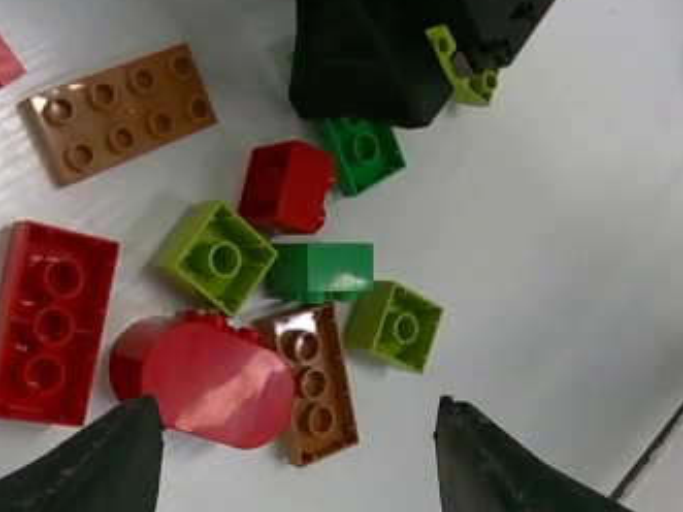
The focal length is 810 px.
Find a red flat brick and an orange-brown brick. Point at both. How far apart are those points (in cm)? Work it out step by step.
Red flat brick: pixel (50, 323), depth ≈ 26.7 cm
Orange-brown brick: pixel (122, 116), depth ≈ 28.4 cm
Offset in the image plane ≈ 7.5 cm
Depth offset = 28.4 - 26.7 = 1.7 cm
Distance = sqrt(offset in the image plane^2 + depth offset^2) = sqrt(7.5^2 + 1.7^2) = 7.7 cm
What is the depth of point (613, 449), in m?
0.474
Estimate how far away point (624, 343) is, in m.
0.473
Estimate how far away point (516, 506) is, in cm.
9.1
